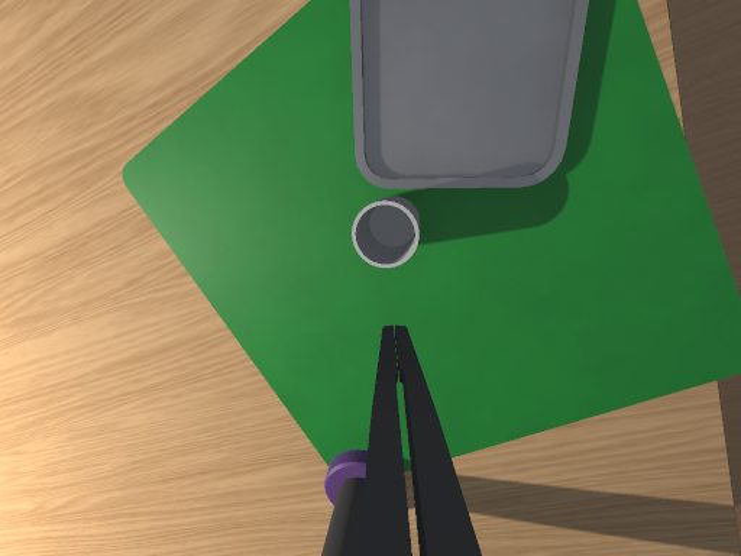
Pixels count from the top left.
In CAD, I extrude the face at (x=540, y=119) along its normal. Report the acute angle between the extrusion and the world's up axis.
approx. 0°
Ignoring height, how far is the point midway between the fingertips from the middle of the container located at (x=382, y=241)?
approx. 2.6 cm
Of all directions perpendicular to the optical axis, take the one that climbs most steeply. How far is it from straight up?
approx. 69°
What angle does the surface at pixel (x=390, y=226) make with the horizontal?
approx. 0°
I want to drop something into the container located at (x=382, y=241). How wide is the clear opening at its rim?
approx. 4.4 cm
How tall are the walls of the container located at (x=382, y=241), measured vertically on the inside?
approx. 5.5 cm
